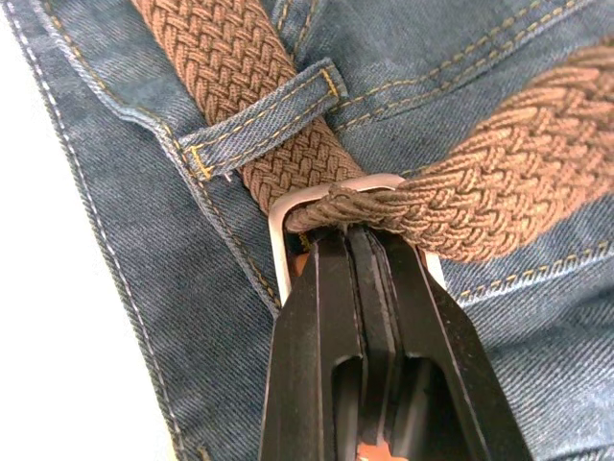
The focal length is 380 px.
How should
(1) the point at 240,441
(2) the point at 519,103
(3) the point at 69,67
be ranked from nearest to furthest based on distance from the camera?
(2) the point at 519,103 → (1) the point at 240,441 → (3) the point at 69,67

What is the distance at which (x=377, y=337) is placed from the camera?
0.059 metres

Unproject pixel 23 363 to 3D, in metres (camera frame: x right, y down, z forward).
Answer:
(-0.077, 0.037, 0.100)

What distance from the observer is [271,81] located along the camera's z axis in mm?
111

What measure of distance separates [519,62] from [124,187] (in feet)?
0.407

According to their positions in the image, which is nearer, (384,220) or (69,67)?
(384,220)

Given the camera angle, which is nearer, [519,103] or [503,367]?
[519,103]

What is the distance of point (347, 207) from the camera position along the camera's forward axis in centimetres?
7.7

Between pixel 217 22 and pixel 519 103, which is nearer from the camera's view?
pixel 519 103

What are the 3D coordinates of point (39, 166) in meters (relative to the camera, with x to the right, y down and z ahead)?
(-0.082, -0.019, 0.113)

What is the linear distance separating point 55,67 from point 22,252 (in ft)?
0.198

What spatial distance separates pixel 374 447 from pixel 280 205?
5.8 cm

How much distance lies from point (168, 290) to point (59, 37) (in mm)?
90

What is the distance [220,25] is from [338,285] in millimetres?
90

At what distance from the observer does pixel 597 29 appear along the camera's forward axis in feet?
0.358

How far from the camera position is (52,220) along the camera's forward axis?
0.360 ft

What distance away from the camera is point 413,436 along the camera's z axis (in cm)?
6.2

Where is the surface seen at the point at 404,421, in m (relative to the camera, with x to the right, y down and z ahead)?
(0.016, 0.032, 0.062)

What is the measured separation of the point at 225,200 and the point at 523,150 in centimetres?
7.5

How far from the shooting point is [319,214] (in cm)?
8.4

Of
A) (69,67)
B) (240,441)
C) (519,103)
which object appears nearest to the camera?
(519,103)

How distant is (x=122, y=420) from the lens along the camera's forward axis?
0.317 ft

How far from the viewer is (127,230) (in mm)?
109
